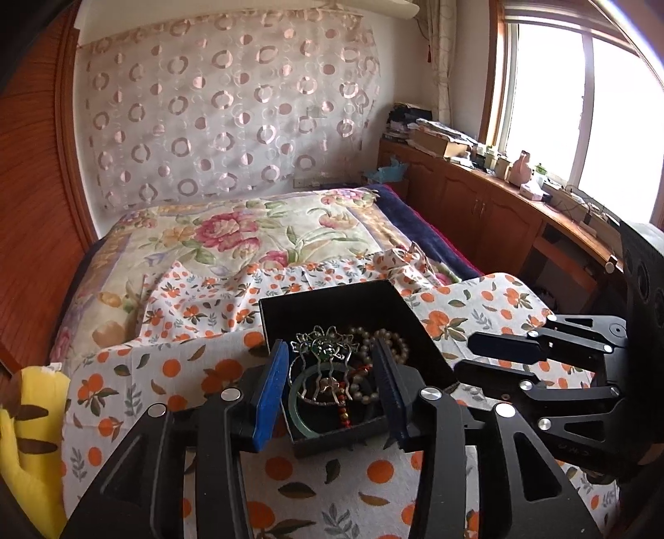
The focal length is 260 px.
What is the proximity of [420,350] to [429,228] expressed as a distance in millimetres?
985

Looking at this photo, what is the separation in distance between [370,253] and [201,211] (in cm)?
80.4

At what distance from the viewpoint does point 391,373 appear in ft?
0.302

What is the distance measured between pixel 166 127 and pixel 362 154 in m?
1.579

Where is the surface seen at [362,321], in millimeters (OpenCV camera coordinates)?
(31, 40, 256)

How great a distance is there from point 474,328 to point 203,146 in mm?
1919

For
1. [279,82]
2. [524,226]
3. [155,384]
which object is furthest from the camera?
[279,82]

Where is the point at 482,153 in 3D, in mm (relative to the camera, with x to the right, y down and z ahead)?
(1060, -905, 1402)

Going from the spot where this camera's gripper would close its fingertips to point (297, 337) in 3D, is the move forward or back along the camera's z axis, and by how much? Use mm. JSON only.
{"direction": "forward", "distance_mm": 104}

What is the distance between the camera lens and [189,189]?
162.7 centimetres

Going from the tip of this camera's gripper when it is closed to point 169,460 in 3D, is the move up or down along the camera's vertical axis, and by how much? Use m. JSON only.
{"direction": "down", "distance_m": 0.017}

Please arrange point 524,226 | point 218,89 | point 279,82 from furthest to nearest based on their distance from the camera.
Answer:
point 279,82 → point 218,89 → point 524,226

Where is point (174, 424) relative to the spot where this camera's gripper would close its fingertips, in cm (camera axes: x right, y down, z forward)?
(-5.0, 1.1, -7.0)

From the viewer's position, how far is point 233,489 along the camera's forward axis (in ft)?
0.137

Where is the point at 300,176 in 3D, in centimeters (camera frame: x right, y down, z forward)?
(-25.4, -84.9, 192.8)

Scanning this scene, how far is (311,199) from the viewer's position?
3.908ft

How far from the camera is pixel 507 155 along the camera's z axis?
1307 millimetres

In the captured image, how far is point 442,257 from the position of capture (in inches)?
35.81

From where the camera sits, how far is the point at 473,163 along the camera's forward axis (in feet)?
4.647

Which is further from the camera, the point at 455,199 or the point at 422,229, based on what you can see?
the point at 455,199

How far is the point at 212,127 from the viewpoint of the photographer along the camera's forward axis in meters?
1.418

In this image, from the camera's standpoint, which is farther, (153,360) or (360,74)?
(360,74)

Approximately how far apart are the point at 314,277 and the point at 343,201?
601mm

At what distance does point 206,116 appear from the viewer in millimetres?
1347

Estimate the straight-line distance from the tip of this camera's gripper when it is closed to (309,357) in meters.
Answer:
0.101

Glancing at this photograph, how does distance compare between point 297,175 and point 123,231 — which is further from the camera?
point 297,175

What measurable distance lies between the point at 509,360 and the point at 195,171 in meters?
2.014
